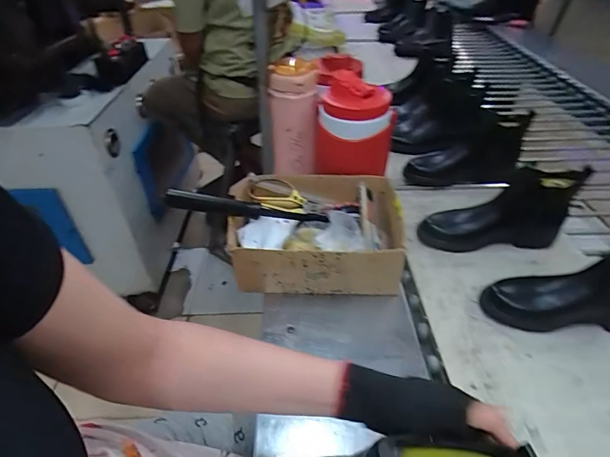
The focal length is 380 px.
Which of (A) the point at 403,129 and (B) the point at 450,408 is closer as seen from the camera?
(B) the point at 450,408

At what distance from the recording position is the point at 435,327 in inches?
23.73

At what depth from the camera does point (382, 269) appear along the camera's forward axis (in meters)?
0.566

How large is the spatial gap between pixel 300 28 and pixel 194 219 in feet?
3.269

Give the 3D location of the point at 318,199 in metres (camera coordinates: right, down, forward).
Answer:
(0.024, -0.054, 0.686)

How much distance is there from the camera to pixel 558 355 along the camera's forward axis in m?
0.546

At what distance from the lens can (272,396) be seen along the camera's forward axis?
0.332m

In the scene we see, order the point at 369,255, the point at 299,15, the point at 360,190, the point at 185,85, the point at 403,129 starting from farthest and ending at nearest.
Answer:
the point at 299,15 → the point at 185,85 → the point at 403,129 → the point at 360,190 → the point at 369,255

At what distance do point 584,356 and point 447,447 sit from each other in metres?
0.367

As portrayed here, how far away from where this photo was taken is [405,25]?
1620 millimetres

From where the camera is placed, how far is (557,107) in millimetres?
1168

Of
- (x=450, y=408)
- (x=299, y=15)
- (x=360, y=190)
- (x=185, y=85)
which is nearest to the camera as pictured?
(x=450, y=408)

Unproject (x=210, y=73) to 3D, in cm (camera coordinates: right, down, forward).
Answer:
(-27.9, -45.8, 111.0)

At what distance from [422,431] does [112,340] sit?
10.46 inches

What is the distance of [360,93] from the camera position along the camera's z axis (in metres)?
0.664

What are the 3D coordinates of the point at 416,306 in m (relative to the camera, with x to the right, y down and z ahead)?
(0.188, 0.130, 0.631)

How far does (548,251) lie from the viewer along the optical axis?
71.3 centimetres

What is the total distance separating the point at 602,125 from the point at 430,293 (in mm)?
875

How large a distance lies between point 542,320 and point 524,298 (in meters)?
0.039

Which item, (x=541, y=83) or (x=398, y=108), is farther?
(x=541, y=83)

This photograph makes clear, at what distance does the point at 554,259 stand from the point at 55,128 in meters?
1.243

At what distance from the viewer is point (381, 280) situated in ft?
1.915
